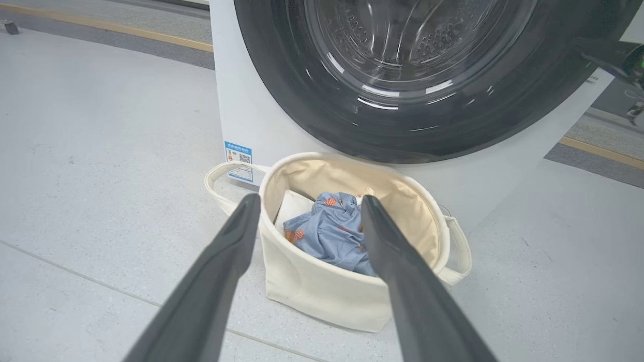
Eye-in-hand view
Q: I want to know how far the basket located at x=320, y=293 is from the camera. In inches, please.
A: 16.1
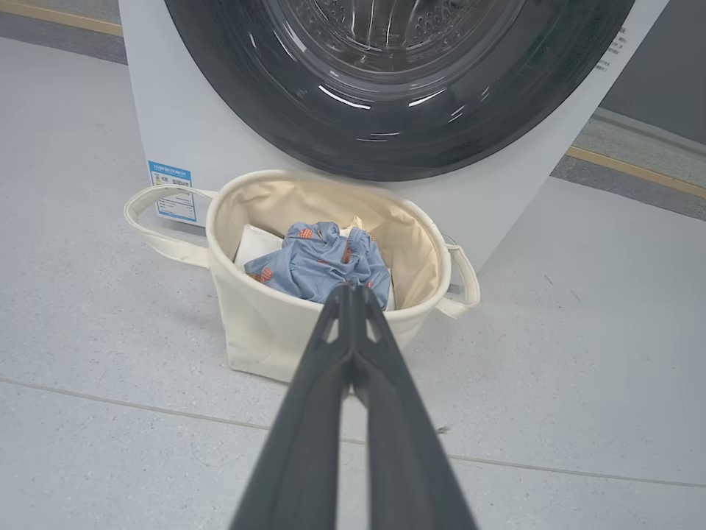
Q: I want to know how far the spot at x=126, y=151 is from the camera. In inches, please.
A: 33.1
